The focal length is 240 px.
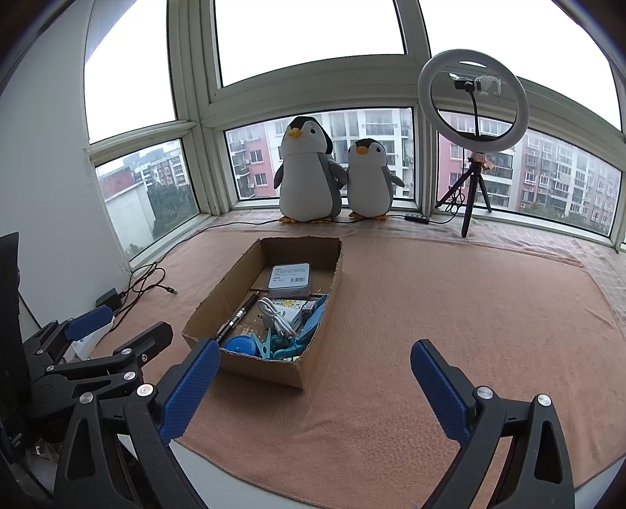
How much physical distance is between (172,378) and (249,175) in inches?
34.14

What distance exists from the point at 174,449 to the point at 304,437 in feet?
0.524

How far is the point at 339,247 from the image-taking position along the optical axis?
16.70 inches

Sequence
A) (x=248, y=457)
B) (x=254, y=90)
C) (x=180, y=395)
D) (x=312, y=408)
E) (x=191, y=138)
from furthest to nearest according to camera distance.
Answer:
(x=191, y=138) > (x=254, y=90) > (x=312, y=408) > (x=248, y=457) > (x=180, y=395)

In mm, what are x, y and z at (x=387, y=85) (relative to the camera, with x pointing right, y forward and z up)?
(184, 457, 469)

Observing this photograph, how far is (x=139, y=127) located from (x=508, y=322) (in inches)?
40.44

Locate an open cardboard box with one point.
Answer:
(321, 313)

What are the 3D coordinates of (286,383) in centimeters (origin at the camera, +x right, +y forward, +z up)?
(-3.1, 25.0, -12.4)

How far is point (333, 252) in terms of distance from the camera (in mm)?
437

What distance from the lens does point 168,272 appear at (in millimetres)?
543

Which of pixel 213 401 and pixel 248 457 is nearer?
pixel 248 457

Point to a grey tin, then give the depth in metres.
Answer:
[290,279], 0.394 metres

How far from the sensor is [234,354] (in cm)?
23.9

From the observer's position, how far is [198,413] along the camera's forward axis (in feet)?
0.777

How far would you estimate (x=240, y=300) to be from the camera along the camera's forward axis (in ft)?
1.325

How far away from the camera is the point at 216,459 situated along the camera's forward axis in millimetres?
187

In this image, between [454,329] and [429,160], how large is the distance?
463mm

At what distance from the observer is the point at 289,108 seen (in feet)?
1.948

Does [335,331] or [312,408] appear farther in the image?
[335,331]
